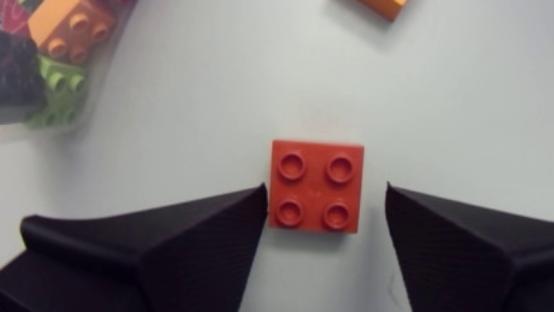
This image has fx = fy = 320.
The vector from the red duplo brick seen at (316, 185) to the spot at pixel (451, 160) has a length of 5.9 centimeters.
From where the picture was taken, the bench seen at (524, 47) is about 10.8 centimeters away.
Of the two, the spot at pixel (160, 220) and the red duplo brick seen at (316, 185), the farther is the red duplo brick seen at (316, 185).
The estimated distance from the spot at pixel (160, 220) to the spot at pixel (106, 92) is 10.1 centimeters.
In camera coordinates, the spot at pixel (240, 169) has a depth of 13.2 centimeters.
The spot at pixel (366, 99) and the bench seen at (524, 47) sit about 8.2 centimeters from each other.
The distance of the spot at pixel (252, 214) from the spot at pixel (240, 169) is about 3.1 centimeters.
